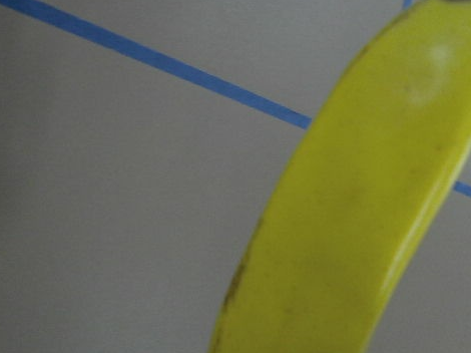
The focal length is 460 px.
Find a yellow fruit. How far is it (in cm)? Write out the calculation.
Position in the image: (375, 165)
Endpoints: (293, 156), (428, 224)
Size in pixels = sqrt((428 - 293)^2 + (224 - 156)^2) = 151 px
Physical size ≈ 3.3 cm
Depth = focal length * physical size / size in pixels = 460 * 3.3 / 151 = 10.1 cm
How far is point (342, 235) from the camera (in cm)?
10.0
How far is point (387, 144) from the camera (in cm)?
10.1
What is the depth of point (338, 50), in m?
0.36
